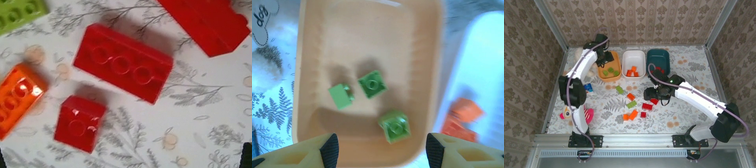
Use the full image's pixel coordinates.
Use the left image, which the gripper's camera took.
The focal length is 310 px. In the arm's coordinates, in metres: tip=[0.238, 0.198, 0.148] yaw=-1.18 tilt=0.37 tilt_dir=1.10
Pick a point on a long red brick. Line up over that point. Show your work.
Long red brick: at (122, 62)
Going straight down, the gripper lands at: (162, 67)
Error right in the picture ≈ -0.027 m
Error up in the picture ≈ 0.003 m
Picture right, in the arm's axes = (cos(yaw), sin(yaw)) = (cos(-1.18), sin(-1.18)) = (0.381, -0.925)
Picture up, in the arm's axes = (-sin(yaw), cos(yaw)) = (0.925, 0.381)
Move = error right · picture right + error up · picture up = -0.027 · (0.381, -0.925) + 0.003 · (0.925, 0.381) = (-0.008, 0.026) m
Target = tip + move = (0.238, 0.198) + (-0.008, 0.026) = (0.230, 0.224) m
Distance to move = √((-0.008)² + 0.026²) = 0.027 m
Lined up before the move (within 0.02 m)? 0.027 ≥ 0.02, so no
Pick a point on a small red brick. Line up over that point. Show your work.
Small red brick: at (79, 122)
Going straight down, the gripper lands at: (162, 67)
Error right in the picture ≈ -0.060 m
Error up in the picture ≈ -0.044 m
Picture right, in the arm's axes = (cos(yaw), sin(yaw)) = (cos(-1.18), sin(-1.18)) = (0.381, -0.925)
Picture up, in the arm's axes = (-sin(yaw), cos(yaw)) = (0.925, 0.381)
Move = error right · picture right + error up · picture up = -0.060 · (0.381, -0.925) + (-0.044) · (0.925, 0.381) = (-0.064, 0.039) m
Target = tip + move = (0.238, 0.198) + (-0.064, 0.039) = (0.174, 0.237) m
Distance to move = √((-0.064)² + 0.039²) = 0.075 m
Lined up before the move (within 0.02 m)? 0.075 ≥ 0.02, so no
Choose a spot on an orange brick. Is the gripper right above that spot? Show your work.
Orange brick: at (12, 99)
Going straight down, the gripper lands at: (162, 67)
Error right in the picture ≈ -0.121 m
Error up in the picture ≈ -0.033 m
Picture right, in the arm's axes = (cos(yaw), sin(yaw)) = (cos(-1.18), sin(-1.18)) = (0.381, -0.925)
Picture up, in the arm's axes = (-sin(yaw), cos(yaw)) = (0.925, 0.381)
Move = error right · picture right + error up · picture up = -0.121 · (0.381, -0.925) + (-0.033) · (0.925, 0.381) = (-0.077, 0.099) m
Target = tip + move = (0.238, 0.198) + (-0.077, 0.099) = (0.161, 0.297) m
Distance to move = √((-0.077)² + 0.099²) = 0.125 m
Lined up (within 0.02 m)? 0.125 ≥ 0.02, so no
